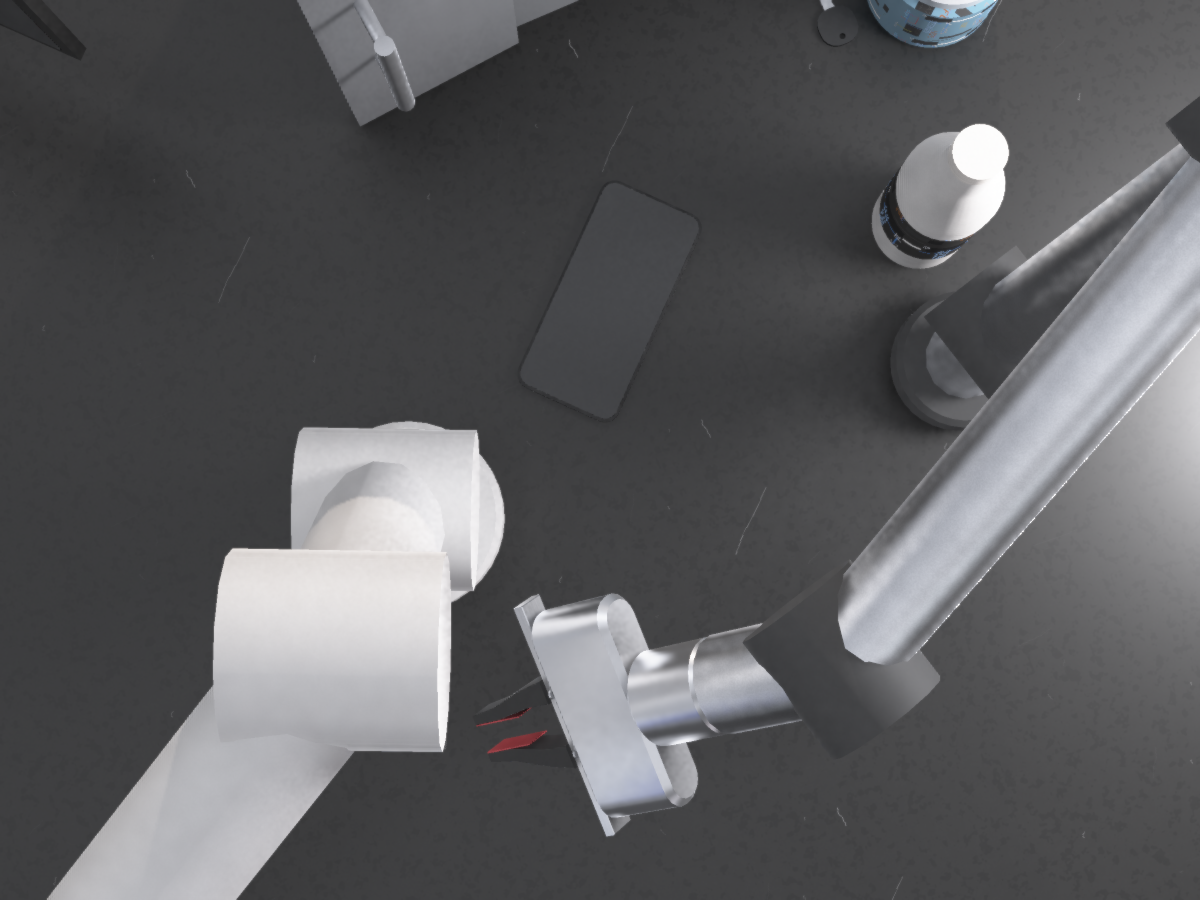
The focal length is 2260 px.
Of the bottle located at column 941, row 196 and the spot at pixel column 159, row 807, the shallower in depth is the spot at pixel column 159, row 807.
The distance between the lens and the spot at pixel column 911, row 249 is 138 cm.
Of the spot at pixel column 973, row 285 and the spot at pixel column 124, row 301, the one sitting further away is the spot at pixel column 124, row 301.
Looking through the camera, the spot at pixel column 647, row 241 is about 144 cm away.
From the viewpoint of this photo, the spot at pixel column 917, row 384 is 140 cm away.
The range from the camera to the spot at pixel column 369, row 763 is 142 cm.
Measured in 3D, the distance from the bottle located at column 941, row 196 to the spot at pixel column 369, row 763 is 50 cm.
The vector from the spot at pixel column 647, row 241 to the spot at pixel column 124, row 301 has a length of 33 cm.
